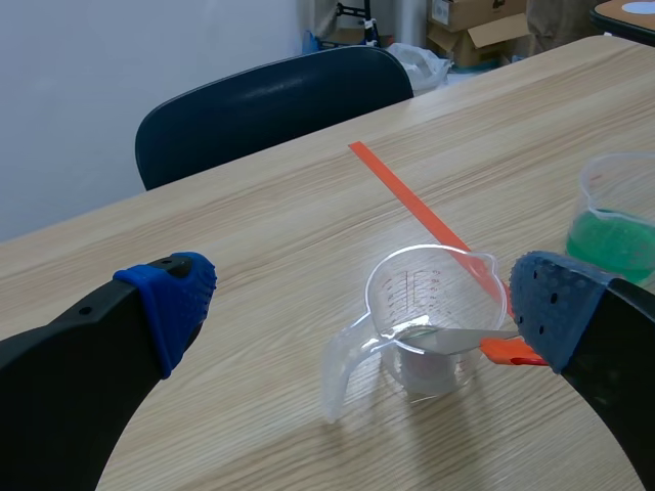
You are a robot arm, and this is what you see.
the spot at (459, 370) depth (from camera): 296 millimetres
further back: the spot at (287, 157) or the spot at (601, 42): the spot at (601, 42)
closer to camera (the spot at (483, 100) vs the spot at (276, 45)): the spot at (483, 100)
